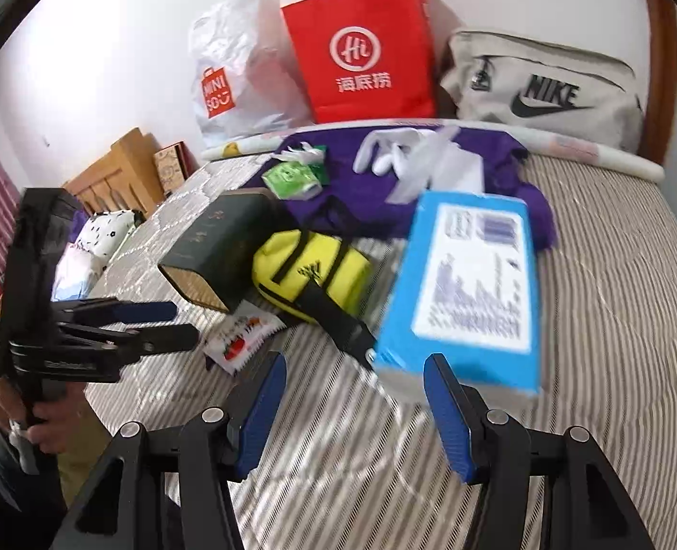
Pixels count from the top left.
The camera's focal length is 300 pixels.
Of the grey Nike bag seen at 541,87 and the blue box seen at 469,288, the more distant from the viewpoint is the grey Nike bag.
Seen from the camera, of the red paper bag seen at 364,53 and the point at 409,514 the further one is the red paper bag seen at 364,53.
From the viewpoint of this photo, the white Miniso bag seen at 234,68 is 41.7 centimeters away.
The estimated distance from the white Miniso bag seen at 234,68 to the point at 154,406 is 53.6 centimeters.
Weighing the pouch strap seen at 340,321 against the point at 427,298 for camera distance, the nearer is the point at 427,298.
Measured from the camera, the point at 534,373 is 11.6 centimeters away.
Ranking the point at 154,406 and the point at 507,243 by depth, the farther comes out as the point at 154,406.
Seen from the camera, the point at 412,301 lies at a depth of 16.2 centimeters.
